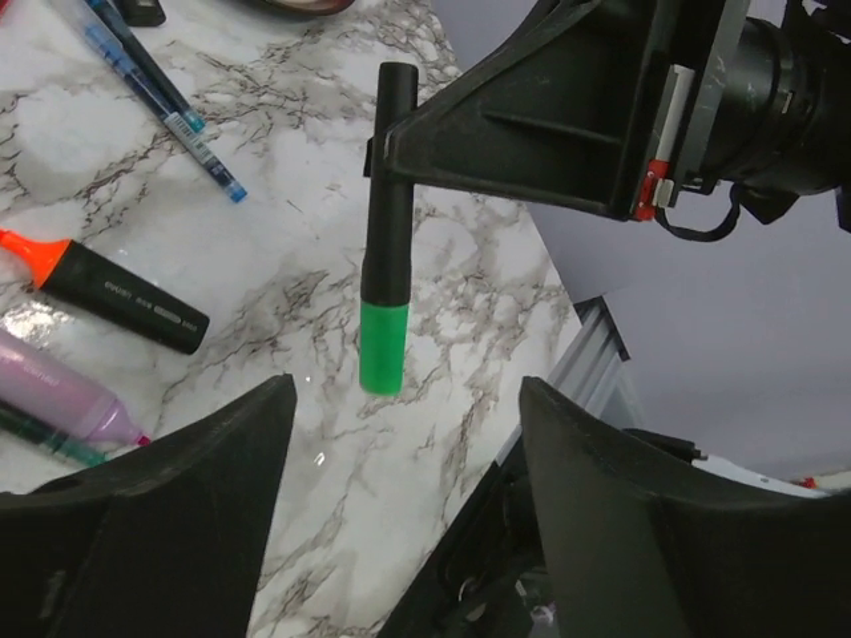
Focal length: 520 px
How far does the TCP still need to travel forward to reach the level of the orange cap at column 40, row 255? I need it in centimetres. The remaining forward travel before the fingers are even with the orange cap at column 40, row 255 is 8.8 centimetres.
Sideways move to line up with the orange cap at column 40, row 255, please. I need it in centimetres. Seen from the wrist camera, the orange cap at column 40, row 255 is offset from the fingertips by 16.5 centimetres to the left.
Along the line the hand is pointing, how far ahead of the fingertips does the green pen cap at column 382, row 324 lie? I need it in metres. In the pointing direction, the distance still to close between the jaws and the green pen cap at column 382, row 324 is 0.026 metres.
